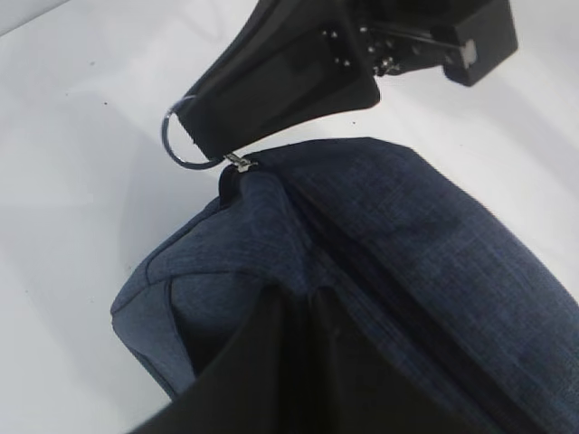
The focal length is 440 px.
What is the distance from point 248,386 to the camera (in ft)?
0.241

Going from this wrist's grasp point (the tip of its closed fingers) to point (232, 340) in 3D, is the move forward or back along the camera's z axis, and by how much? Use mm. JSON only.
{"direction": "back", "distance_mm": 31}

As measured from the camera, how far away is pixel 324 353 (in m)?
0.091

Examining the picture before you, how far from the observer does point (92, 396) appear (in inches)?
10.61

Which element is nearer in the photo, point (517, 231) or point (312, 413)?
point (312, 413)

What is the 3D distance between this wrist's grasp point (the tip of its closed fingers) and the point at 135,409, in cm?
20.4

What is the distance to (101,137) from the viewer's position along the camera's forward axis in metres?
0.323

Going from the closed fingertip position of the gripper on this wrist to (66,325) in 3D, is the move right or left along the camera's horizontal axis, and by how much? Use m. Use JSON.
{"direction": "left", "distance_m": 0.140}

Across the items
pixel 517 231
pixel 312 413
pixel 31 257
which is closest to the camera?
pixel 312 413

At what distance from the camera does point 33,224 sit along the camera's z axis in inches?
11.50

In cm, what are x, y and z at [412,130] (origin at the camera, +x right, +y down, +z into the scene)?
(11.2, -6.5, 40.4)

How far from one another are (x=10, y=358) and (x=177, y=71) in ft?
0.757

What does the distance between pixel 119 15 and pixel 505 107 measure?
1.198ft

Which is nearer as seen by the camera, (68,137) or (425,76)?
(68,137)

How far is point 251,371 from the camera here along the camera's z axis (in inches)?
3.09

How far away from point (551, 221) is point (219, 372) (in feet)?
1.382

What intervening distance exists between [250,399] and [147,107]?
1.010 feet

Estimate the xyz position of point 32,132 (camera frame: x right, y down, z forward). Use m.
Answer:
(-0.179, -0.049, 0.312)

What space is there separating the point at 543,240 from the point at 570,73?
21.1cm

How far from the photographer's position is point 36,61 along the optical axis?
330 mm

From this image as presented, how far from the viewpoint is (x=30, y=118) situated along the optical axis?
315 mm

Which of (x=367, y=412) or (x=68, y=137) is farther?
(x=68, y=137)

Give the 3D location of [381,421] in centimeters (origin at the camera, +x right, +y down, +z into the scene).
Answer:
(1.3, 3.1, 6.4)

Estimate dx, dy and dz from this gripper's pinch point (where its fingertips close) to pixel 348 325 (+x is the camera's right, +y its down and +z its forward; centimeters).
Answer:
(1.0, -0.5, -2.5)

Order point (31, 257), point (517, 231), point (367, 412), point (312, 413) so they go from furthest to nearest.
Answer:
point (517, 231) > point (31, 257) > point (312, 413) > point (367, 412)

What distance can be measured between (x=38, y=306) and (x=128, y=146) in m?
0.122

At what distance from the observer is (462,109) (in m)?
0.429
